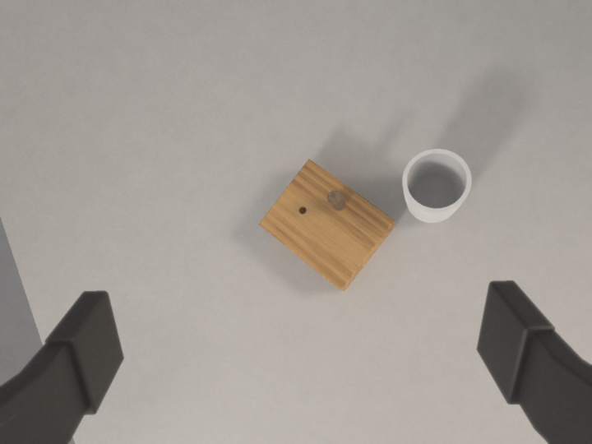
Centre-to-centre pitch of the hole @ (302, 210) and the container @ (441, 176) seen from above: 7.2 centimeters
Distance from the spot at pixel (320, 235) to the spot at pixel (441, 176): 7.6 centimeters
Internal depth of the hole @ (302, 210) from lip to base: 0.6 centimeters
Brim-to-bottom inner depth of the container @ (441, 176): 3.5 centimeters
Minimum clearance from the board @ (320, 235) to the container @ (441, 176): 1.0 centimeters
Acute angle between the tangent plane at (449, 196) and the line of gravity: 90°
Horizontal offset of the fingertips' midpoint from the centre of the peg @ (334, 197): 5.8 centimeters
